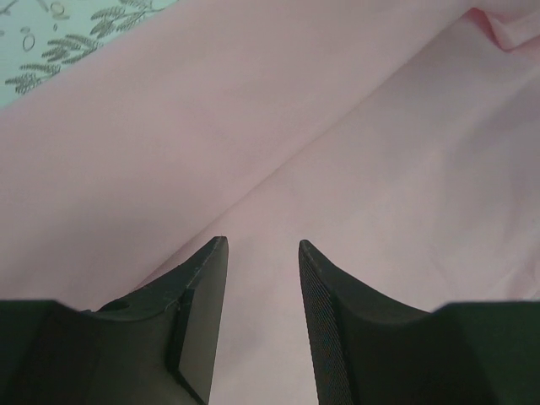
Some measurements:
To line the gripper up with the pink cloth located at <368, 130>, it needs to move 7.5 cm right.
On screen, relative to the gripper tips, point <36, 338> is lower.
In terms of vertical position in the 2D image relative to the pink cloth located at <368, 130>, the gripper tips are further down.
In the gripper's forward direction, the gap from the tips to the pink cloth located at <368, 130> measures 11.0 cm.
